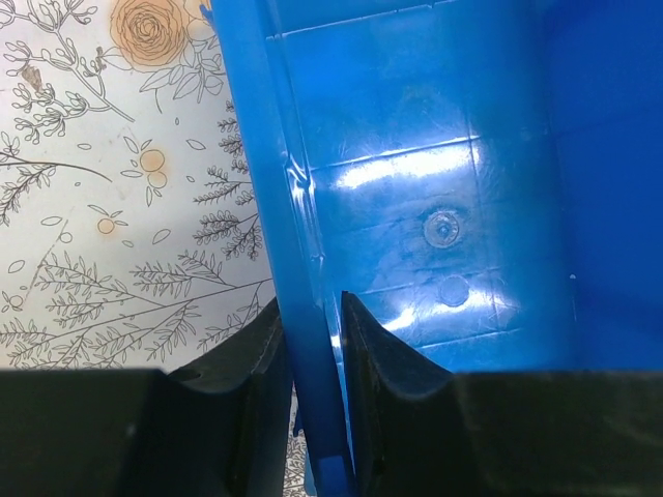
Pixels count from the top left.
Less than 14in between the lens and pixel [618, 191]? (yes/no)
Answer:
yes
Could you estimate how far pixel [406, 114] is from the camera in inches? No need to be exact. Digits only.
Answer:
8
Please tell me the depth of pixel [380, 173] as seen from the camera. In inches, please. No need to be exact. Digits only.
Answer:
8
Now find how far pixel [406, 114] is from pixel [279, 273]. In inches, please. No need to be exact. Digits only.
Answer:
5
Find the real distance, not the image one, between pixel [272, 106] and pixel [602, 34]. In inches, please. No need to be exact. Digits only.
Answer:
6
